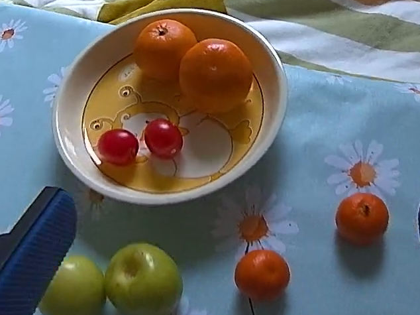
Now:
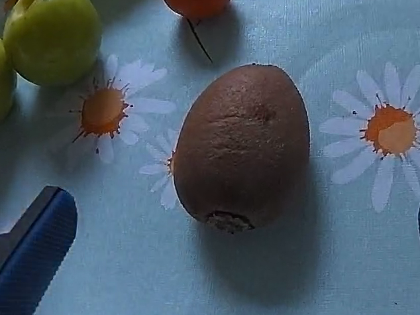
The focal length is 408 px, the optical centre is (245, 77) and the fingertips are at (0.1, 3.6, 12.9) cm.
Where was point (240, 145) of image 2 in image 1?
out of view
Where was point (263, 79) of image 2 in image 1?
out of view
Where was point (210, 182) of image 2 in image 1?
out of view
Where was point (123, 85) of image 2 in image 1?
out of view
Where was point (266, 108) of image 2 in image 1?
out of view
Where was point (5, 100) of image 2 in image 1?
[95, 314]
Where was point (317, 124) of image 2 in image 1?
out of view
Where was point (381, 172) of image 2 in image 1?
out of view
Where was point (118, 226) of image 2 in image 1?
out of view
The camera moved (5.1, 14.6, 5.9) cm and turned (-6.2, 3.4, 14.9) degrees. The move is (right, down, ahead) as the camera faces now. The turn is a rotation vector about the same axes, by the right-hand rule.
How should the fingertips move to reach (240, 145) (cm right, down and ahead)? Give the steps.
Same point in image 1: out of view, so can't triangulate
Estimated depth: about 13.2 cm
Right of the camera = (x - centre x) * depth / focal length = (240 - 245) * 13.2 / 408 = -0.2 cm
Down from the camera = (y - centre y) * depth / focal length = (145 - 77) * 13.2 / 408 = 2.2 cm
From the fingertips = (right, down, depth) - fingertips = (-0.2, 2.2, 13.2) - (0.1, 3.6, 12.9) = (-0.3, -1.4, 0.3) cm
Between the fingers? maybe
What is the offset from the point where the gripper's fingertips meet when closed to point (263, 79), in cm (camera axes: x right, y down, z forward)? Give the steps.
Same point in image 1: out of view, so can't triangulate
Estimated depth: about 15.1 cm
Right of the camera = (x - centre x) * depth / focal length = (263 - 245) * 15.1 / 408 = 0.7 cm
Down from the camera = (y - centre y) * depth / focal length = (79 - 77) * 15.1 / 408 = 0.1 cm
From the fingertips = (right, down, depth) - fingertips = (0.7, 0.1, 15.1) - (0.1, 3.6, 12.9) = (0.6, -3.5, 2.2) cm
Between the fingers? no
